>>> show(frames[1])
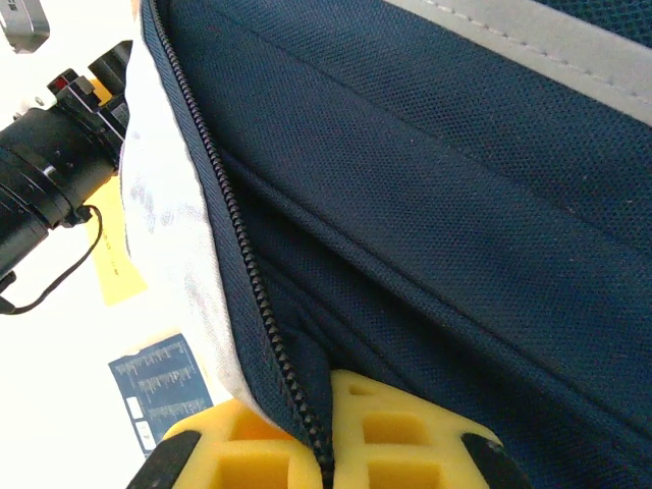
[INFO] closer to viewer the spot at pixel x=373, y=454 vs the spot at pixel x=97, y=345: The spot at pixel x=373, y=454
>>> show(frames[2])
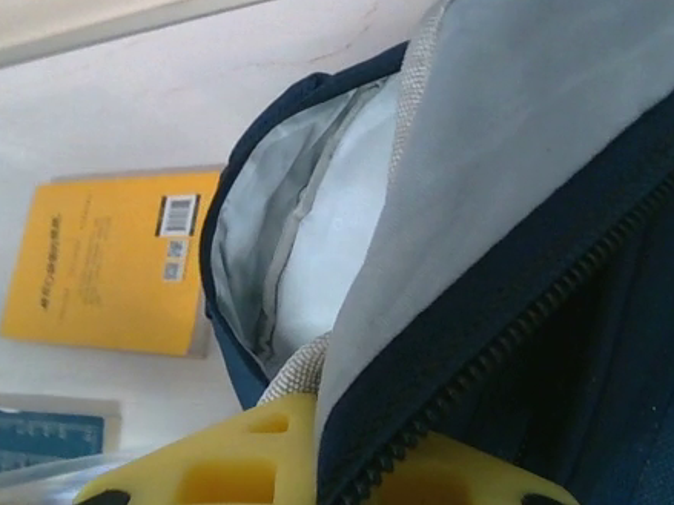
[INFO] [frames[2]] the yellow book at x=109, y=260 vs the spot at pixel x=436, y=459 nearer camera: The spot at pixel x=436, y=459
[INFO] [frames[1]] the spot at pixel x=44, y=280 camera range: 0.617 m
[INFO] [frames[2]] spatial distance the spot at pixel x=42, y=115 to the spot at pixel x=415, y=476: 0.625 m
